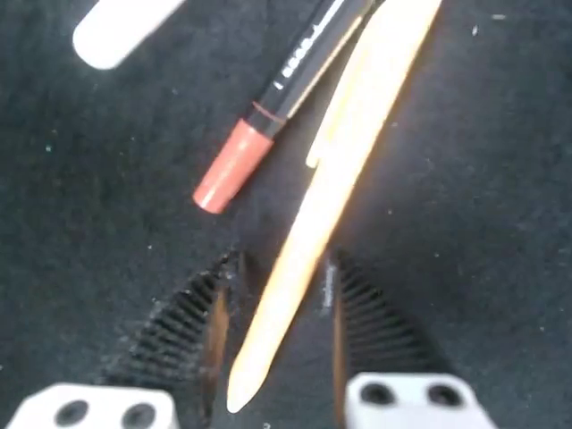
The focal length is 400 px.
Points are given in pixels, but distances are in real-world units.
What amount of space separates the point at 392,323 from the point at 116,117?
91 mm

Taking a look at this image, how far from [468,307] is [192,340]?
90 mm

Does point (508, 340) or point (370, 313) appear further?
point (508, 340)

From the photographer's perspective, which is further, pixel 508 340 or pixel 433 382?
pixel 508 340

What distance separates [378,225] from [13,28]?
114 millimetres

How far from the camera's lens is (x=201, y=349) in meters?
0.091

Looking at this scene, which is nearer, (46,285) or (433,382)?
(433,382)

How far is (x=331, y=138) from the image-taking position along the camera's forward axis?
0.343 feet

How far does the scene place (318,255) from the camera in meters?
0.117

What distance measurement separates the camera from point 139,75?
11.0 centimetres

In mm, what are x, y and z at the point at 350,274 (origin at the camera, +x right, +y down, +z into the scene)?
(19, 18, 113)

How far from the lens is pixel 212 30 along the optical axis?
0.346ft

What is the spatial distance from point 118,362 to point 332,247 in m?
0.066

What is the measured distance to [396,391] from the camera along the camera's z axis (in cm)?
7.8

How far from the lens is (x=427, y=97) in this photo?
111mm

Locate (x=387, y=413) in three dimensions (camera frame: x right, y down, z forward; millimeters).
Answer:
(19, 37, 73)

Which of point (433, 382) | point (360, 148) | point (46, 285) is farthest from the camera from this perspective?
point (46, 285)

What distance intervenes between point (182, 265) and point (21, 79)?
2.70 inches

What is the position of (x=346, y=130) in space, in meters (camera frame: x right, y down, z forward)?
(0.016, -0.020, 0.102)

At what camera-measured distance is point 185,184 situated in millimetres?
120

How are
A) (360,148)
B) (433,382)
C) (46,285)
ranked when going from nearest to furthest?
(433,382) → (360,148) → (46,285)

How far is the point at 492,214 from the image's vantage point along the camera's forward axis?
12.1 cm
